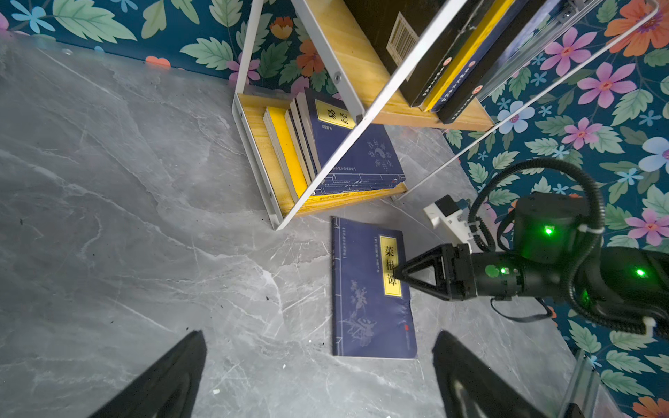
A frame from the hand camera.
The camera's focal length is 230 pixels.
Prompt: Would the navy book at (x=373, y=323) need a longer hook than the yellow book at (x=496, y=18) to pull it in to the camera?
[a] no
[b] yes
Response: [b]

Prompt: Suppose the image is a map with north at the top. Is the navy book at (x=373, y=323) north of the yellow book at (x=496, y=18)?
[a] no
[b] yes
Response: [a]

Prompt: From the camera's view, to catch the navy book at (x=373, y=323) before it topples sideways into the yellow book at (x=496, y=18), put the support on its left or right side?
[a] right
[b] left
Response: [a]

Prompt: A speaker who always confuses left and right asks for 'the left one' of the navy book at (x=373, y=323) and the yellow book at (x=496, y=18) in this picture. Which do they actually want, the yellow book at (x=496, y=18) or the navy book at (x=373, y=323)?
[a] the yellow book
[b] the navy book
Response: [a]

Prompt: If the photo were rotated 90 degrees clockwise, which would be further right: the navy book at (x=373, y=323) or the yellow book at (x=496, y=18)?
[a] the navy book
[b] the yellow book
Response: [b]

